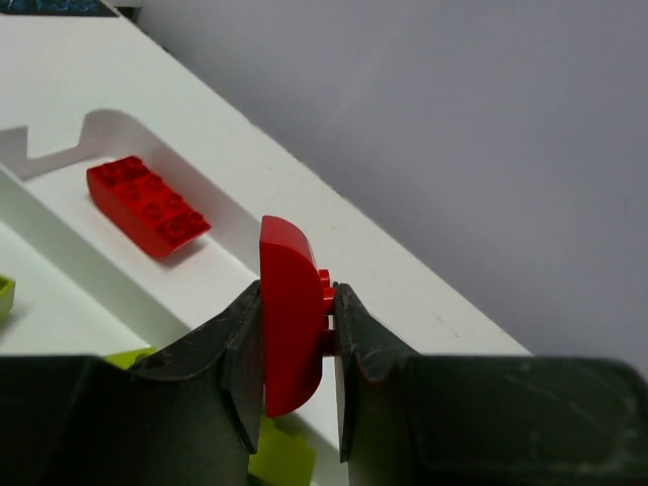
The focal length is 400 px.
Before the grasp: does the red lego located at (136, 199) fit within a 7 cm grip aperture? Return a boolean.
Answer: True
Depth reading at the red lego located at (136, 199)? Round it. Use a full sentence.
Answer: The z-distance from the camera to the red lego located at (136, 199) is 21 cm.
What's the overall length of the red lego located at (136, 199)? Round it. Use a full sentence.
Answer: The longest visible dimension of the red lego located at (136, 199) is 6 cm.
